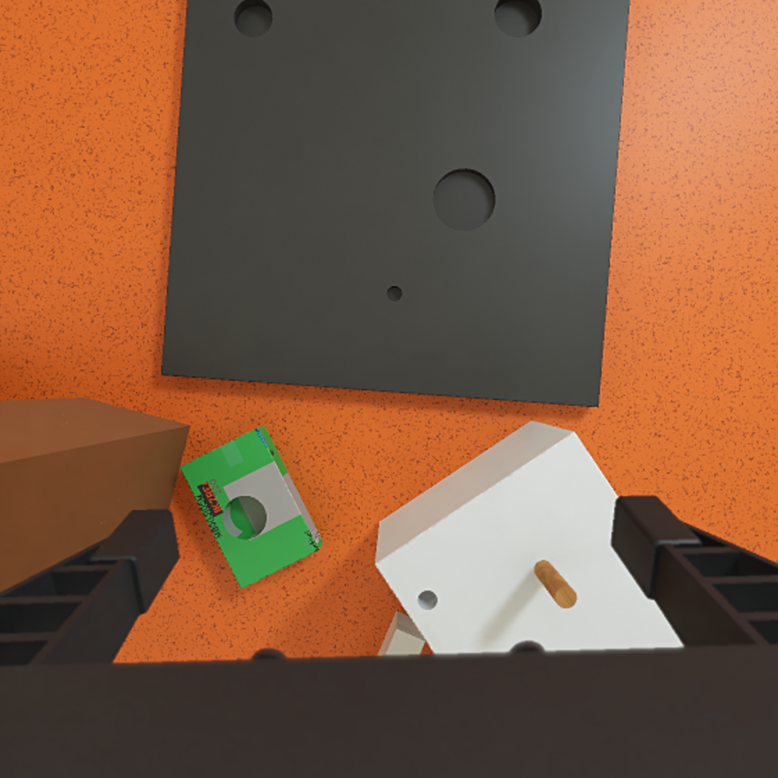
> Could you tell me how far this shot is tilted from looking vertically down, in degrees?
1
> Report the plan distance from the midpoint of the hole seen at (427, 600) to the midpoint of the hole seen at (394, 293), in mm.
122
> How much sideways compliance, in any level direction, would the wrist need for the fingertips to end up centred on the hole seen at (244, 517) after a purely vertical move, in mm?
74
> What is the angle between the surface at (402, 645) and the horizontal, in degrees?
0
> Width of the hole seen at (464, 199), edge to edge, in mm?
29
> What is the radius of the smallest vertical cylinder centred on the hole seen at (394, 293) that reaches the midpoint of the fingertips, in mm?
77
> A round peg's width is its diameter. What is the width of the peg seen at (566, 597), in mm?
7
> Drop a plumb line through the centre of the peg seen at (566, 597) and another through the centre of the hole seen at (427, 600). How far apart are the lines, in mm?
44
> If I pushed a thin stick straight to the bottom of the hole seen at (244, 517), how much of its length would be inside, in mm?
11
